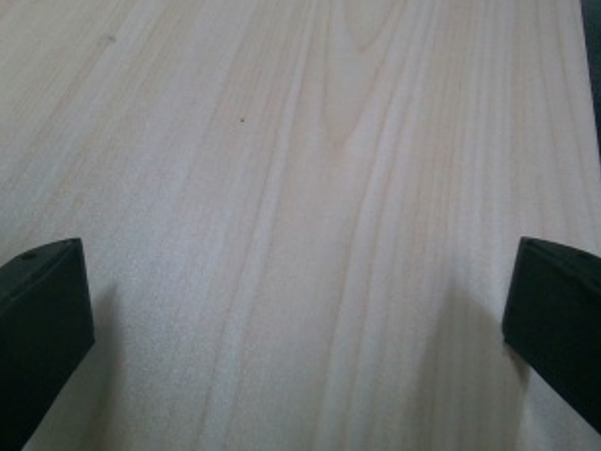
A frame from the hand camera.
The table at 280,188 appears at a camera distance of 114 millimetres.
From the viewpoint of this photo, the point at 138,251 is 102 millimetres away.
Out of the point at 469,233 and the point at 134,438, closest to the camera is the point at 134,438.
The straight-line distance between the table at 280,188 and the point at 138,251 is 40 millimetres.
